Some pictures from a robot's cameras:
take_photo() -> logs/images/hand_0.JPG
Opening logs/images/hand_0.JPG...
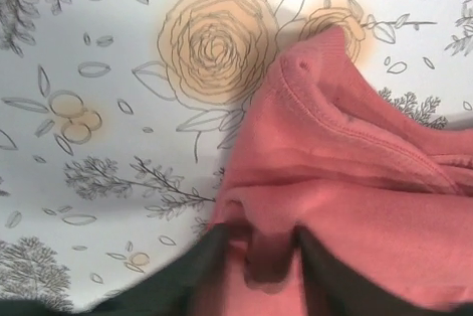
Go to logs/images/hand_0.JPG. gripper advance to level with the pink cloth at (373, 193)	0.9 centimetres.
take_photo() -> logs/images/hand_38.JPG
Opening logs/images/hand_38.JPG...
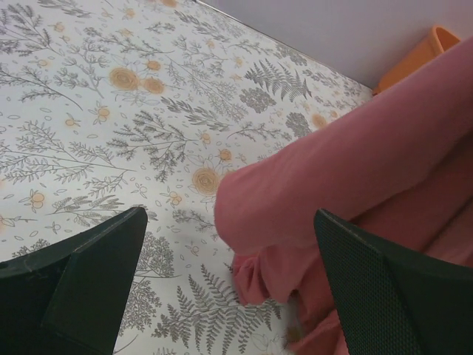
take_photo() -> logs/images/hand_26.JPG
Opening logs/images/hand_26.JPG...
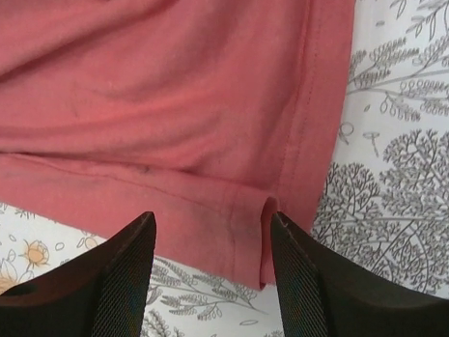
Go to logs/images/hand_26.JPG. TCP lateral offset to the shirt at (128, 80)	Left by 4.3 centimetres.
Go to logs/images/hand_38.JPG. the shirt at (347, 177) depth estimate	18.3 centimetres.
